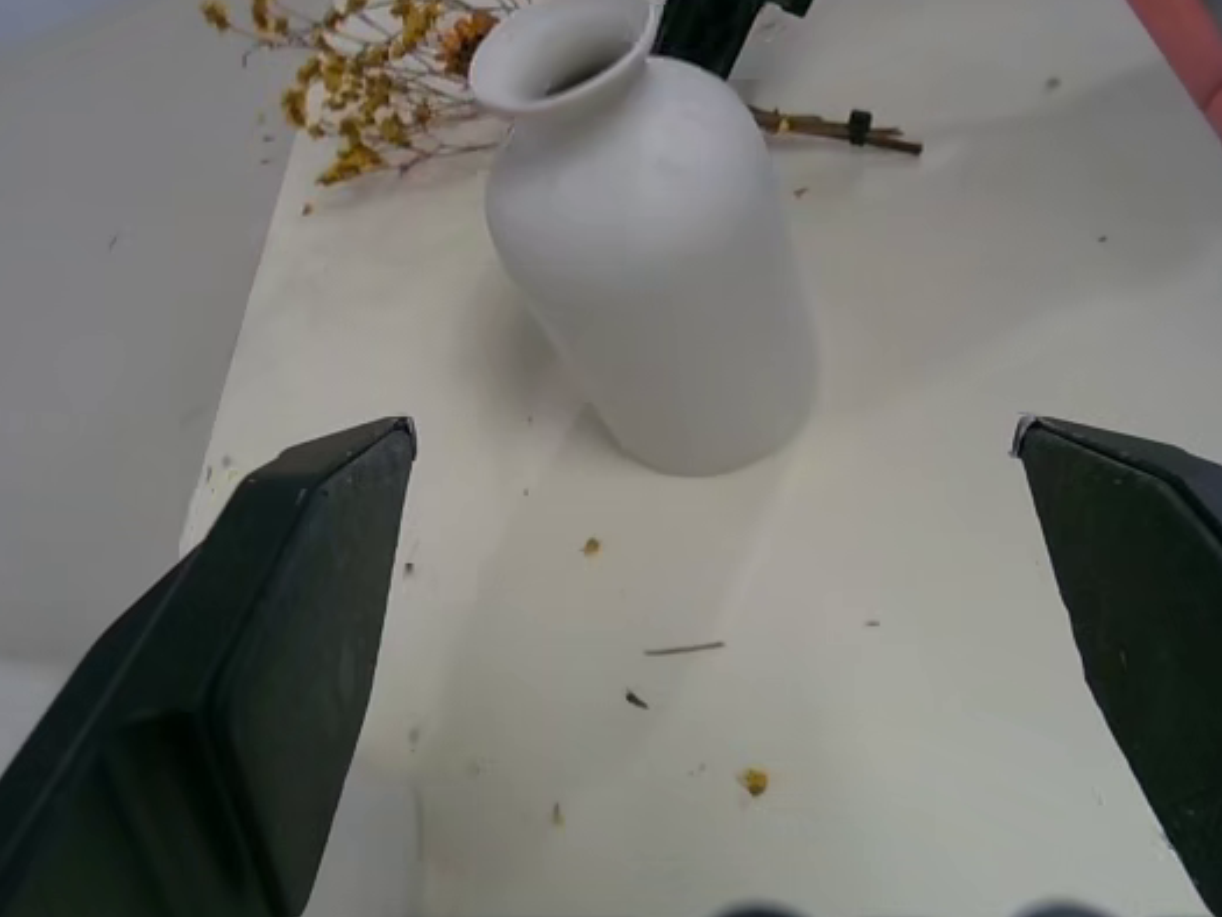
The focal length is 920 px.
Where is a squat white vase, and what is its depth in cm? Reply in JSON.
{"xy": [634, 203], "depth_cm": 21.6}
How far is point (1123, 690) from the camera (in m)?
0.084
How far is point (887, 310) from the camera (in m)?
0.306
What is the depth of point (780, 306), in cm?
26.3
